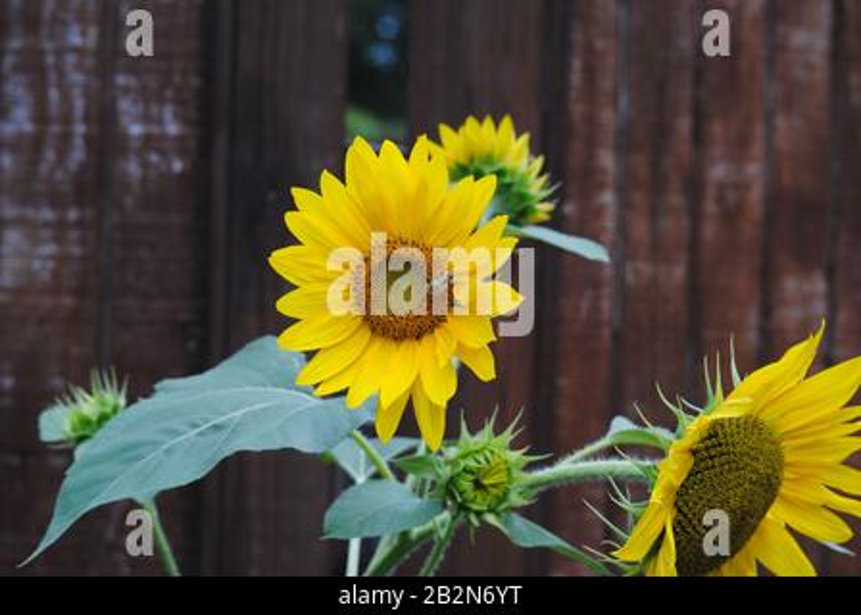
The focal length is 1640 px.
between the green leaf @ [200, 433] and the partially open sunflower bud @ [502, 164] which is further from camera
partially open sunflower bud
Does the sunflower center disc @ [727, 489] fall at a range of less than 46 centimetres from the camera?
nope
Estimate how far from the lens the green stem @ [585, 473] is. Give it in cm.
63.3
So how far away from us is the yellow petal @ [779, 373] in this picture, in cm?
61.0
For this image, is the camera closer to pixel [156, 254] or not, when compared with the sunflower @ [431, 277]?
nope
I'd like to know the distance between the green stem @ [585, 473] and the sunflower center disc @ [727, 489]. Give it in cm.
5.7
